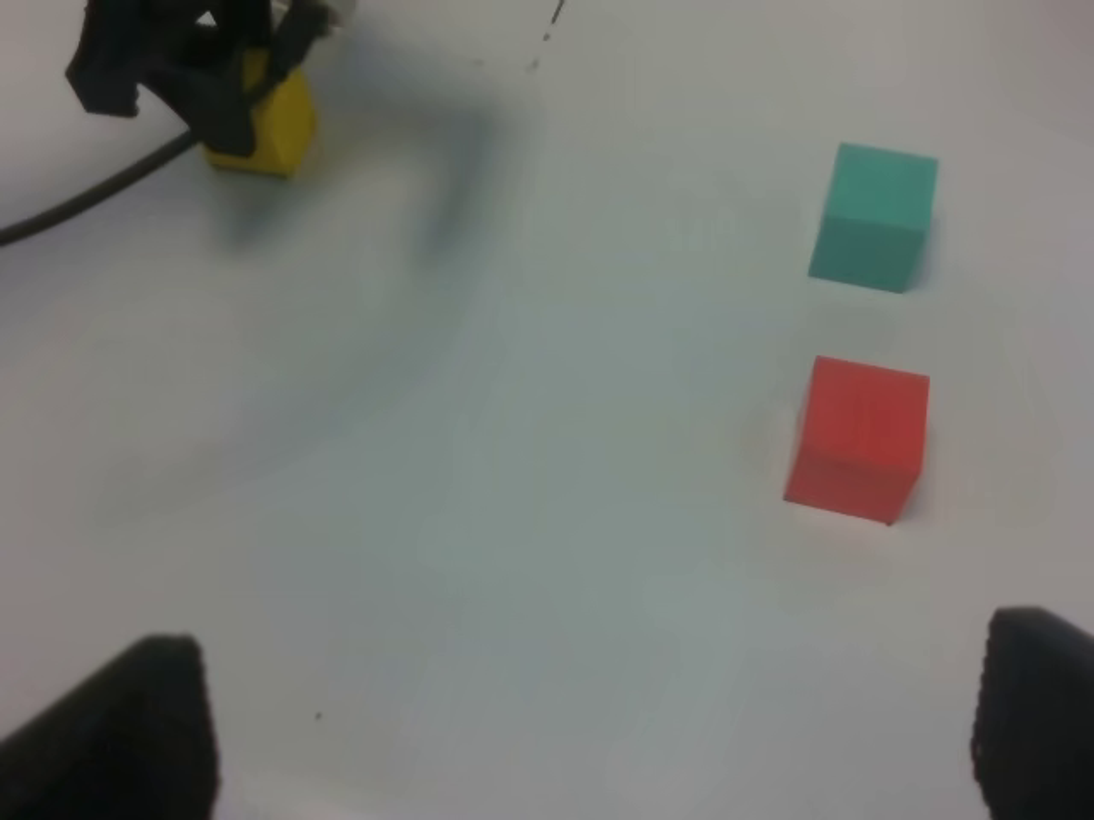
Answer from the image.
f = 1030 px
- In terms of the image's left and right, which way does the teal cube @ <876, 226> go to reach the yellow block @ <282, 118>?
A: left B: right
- A
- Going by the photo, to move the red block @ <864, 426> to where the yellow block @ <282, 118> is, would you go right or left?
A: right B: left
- B
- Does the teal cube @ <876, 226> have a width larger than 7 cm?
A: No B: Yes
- A
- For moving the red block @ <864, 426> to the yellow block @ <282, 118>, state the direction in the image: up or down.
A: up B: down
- A
